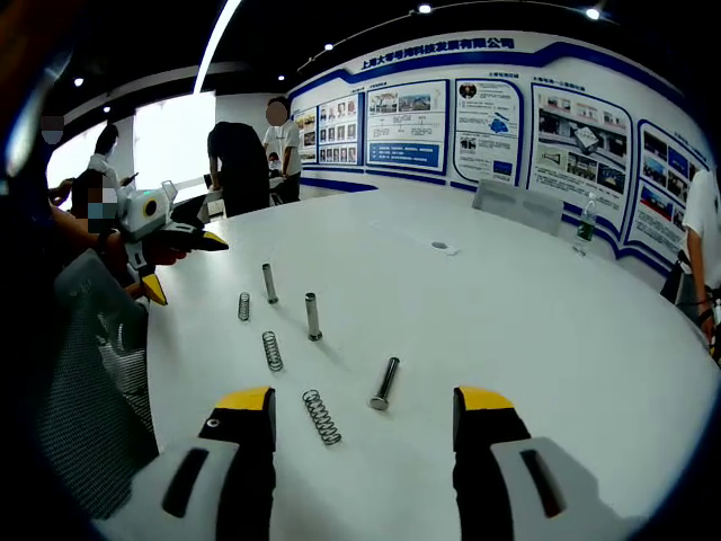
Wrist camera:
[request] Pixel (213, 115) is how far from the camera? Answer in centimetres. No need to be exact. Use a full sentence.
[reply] In this image, the depth of pixel (213, 115) is roughly 285 centimetres.
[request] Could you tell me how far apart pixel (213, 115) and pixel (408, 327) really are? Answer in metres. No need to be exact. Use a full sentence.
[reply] Pixel (213, 115) and pixel (408, 327) are 4.80 metres apart.
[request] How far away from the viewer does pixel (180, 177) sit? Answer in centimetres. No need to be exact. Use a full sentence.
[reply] Pixel (180, 177) appears at a camera distance of 299 centimetres.
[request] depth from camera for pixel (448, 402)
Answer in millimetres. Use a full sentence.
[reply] Along the camera's viewing axis, pixel (448, 402) is 190 millimetres out.
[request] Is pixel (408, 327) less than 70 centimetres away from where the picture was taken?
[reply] yes
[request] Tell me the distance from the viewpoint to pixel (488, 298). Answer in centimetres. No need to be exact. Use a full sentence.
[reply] Pixel (488, 298) lies at roughly 34 centimetres from the camera.
